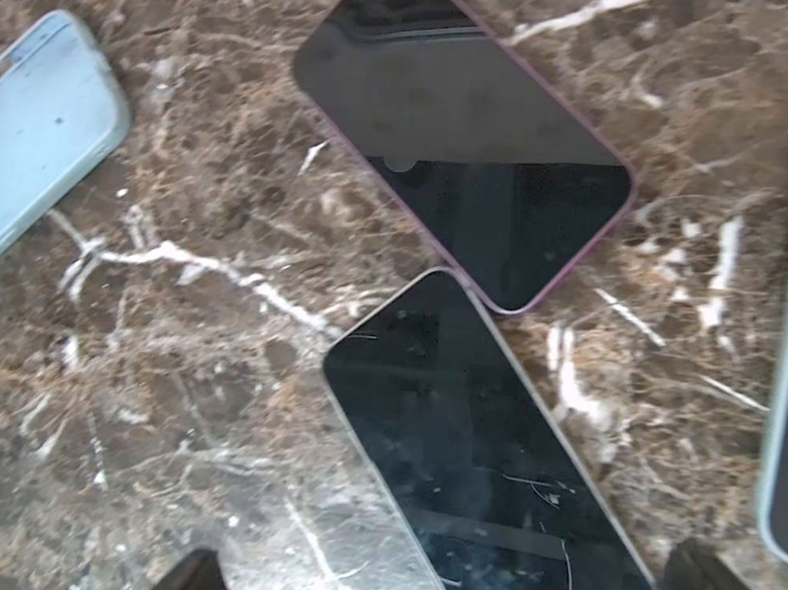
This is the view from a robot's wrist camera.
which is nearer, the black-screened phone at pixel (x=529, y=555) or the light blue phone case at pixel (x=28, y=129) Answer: The black-screened phone
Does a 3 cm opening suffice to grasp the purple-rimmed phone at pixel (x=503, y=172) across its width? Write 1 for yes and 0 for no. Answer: 0
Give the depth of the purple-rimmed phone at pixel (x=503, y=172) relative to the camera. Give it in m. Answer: 0.205 m
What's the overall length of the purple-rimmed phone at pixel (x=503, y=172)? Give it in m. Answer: 0.144 m
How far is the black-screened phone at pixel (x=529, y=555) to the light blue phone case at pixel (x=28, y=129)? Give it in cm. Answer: 30.6 cm
